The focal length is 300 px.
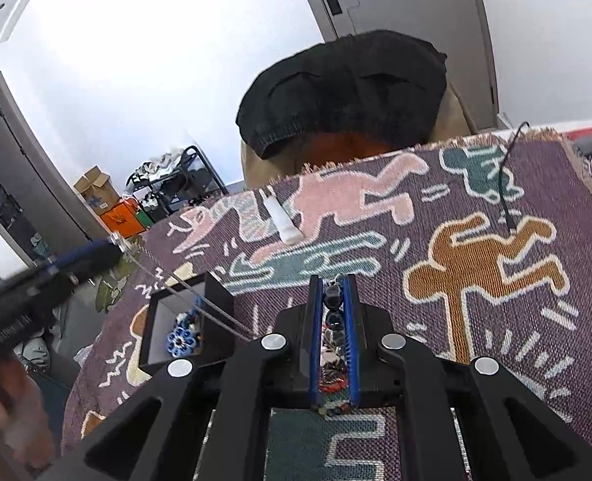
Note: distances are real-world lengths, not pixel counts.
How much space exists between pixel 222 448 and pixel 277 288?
33.6 centimetres

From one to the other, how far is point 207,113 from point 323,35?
0.866 meters

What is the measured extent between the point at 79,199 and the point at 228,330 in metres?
2.741

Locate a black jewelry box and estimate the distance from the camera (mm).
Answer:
(218, 336), 324 mm

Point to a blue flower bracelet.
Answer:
[184, 337]

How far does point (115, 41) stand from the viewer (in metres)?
1.381

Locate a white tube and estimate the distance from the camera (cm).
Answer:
[282,219], 46.5 cm

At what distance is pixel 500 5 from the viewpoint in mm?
818

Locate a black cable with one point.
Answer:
[508, 216]

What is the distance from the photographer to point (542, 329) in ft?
0.652

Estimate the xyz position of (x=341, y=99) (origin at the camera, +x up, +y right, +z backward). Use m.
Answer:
(0.297, 0.092, -0.583)

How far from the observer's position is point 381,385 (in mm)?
70

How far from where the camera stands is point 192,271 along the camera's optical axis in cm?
48.4

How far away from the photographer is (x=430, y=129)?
0.523m

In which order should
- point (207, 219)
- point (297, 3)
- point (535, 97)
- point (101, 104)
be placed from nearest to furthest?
point (207, 219) < point (535, 97) < point (297, 3) < point (101, 104)

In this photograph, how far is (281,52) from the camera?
1412mm

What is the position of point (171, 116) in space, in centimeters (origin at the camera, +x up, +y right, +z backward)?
(79.3, -85.5, -177.9)

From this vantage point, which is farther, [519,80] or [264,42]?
[264,42]

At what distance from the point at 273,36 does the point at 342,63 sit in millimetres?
1075

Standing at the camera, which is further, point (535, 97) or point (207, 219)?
point (535, 97)

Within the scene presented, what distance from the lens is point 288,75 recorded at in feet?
1.957
